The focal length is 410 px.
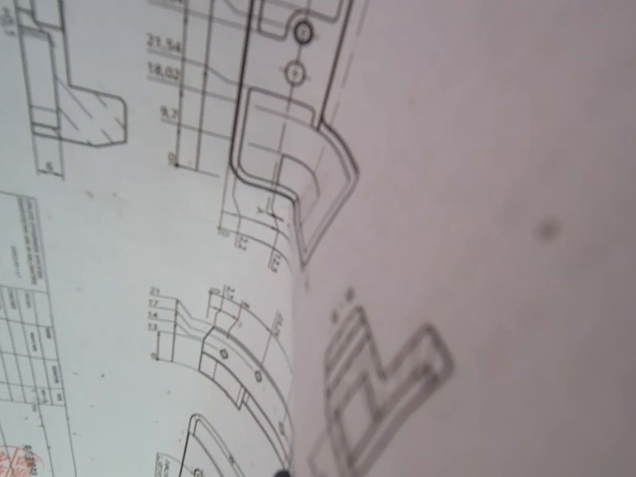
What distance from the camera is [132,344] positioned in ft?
0.39

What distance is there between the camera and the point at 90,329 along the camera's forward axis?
0.378ft

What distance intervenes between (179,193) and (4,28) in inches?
1.73

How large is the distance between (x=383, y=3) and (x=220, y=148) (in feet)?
0.14

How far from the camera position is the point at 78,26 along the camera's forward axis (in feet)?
0.26

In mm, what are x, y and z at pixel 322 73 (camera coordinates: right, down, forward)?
(1, -32, 86)

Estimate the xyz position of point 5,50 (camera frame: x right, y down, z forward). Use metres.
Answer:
(-0.062, -0.035, 0.079)

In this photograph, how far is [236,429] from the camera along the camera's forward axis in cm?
13.0

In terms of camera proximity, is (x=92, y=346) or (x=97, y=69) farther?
(x=92, y=346)

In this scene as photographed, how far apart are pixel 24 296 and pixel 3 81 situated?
0.178 ft

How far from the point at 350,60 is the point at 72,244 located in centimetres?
7.9

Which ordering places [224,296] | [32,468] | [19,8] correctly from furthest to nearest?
[32,468] > [224,296] > [19,8]

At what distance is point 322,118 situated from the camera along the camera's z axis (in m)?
0.09

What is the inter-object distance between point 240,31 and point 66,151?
0.05 meters

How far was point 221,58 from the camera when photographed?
84 mm

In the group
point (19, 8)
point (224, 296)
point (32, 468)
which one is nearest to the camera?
point (19, 8)

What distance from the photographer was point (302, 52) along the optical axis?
0.08 meters

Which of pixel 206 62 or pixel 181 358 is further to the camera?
pixel 181 358

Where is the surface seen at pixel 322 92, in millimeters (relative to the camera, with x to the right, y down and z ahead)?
(1, -28, 88)

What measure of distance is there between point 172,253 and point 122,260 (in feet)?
0.04

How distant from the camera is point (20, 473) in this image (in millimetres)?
149

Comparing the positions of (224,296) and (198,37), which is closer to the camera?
(198,37)

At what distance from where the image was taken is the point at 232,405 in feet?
0.42
